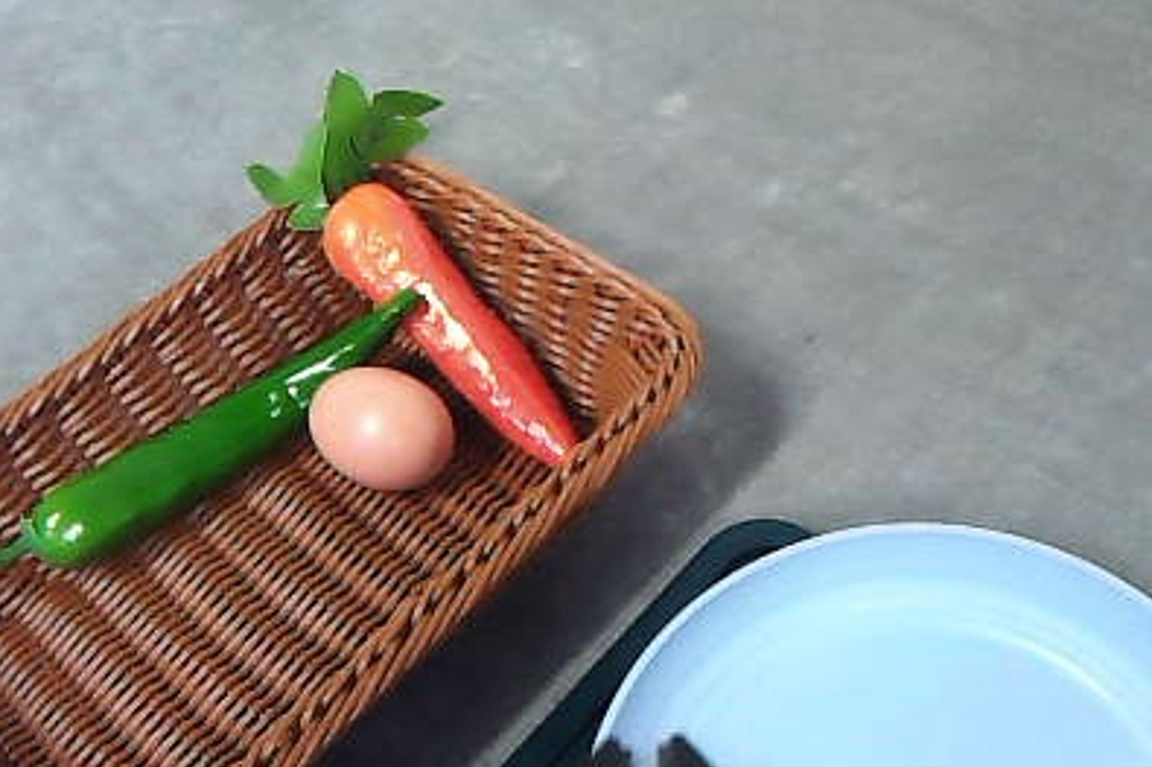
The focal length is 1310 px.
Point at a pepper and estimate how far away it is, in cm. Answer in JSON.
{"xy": [100, 508], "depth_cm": 46.6}
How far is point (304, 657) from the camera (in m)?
0.459
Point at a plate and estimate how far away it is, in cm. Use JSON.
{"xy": [960, 713], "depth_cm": 41.6}
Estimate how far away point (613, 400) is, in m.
0.490
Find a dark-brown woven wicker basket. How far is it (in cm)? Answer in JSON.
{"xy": [48, 739], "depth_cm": 45.4}
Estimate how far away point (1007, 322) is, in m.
0.523
